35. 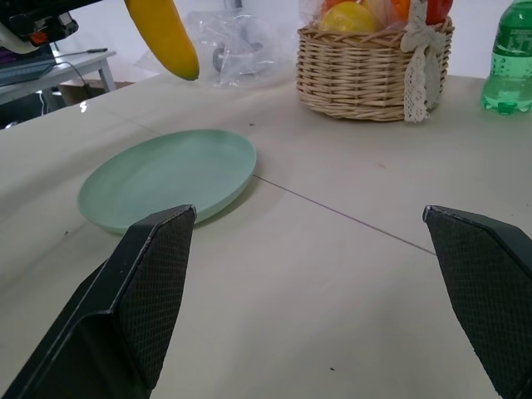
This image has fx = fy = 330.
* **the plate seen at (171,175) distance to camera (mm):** 382
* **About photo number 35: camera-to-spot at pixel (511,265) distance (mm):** 66
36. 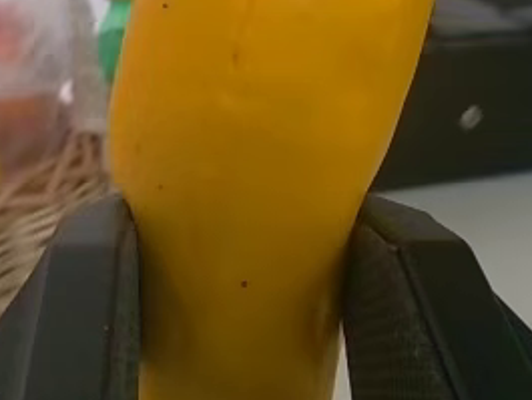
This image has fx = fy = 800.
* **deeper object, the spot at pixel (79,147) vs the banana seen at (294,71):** spot at pixel (79,147)
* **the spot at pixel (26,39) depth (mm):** 362
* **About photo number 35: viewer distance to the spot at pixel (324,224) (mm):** 282
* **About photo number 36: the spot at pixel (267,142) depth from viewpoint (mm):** 82
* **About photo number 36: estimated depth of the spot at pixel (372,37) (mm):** 83
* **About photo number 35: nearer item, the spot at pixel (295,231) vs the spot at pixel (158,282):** spot at pixel (158,282)
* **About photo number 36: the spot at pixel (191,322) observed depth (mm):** 91
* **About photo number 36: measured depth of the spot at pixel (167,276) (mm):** 89
